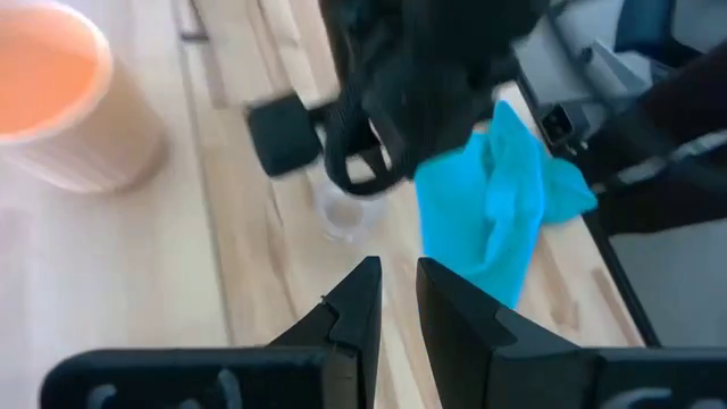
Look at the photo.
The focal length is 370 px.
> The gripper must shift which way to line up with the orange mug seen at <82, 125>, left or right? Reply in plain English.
Relative to the end effector, the orange mug seen at <82, 125> falls on the left.
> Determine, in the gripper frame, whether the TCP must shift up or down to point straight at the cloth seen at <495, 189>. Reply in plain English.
To aim directly at the cloth seen at <495, 189>, the end effector must shift, in its own frame, down.
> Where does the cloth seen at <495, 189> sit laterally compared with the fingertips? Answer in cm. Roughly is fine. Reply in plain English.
The lateral shift required before the jaws line up with the cloth seen at <495, 189> is 14cm to the right.
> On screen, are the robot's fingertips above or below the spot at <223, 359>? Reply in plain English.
The robot's fingertips appear above the spot at <223, 359> in the shot.
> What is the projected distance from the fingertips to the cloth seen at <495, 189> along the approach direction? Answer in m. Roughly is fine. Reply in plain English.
The axial distance from the jaws to the cloth seen at <495, 189> is 0.32m.
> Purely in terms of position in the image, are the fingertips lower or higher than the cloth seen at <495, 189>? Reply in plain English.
In the image, the fingertips appear lower than the cloth seen at <495, 189>.
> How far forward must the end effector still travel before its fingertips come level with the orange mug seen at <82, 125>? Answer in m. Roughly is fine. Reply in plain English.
Along the tool axis, the orange mug seen at <82, 125> sits beyond the tool tip by 0.09m.
